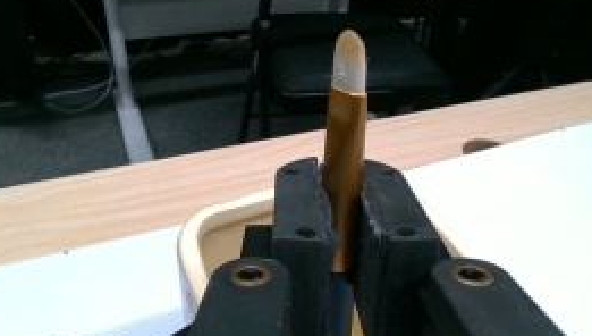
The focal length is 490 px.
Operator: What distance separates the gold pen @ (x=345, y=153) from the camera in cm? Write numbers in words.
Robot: ten centimetres
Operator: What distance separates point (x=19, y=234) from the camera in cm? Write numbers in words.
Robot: thirty-two centimetres
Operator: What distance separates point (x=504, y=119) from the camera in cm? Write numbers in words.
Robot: forty-eight centimetres
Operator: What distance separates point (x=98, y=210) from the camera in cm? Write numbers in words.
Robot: thirty-four centimetres
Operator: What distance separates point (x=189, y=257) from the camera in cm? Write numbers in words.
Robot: fourteen centimetres
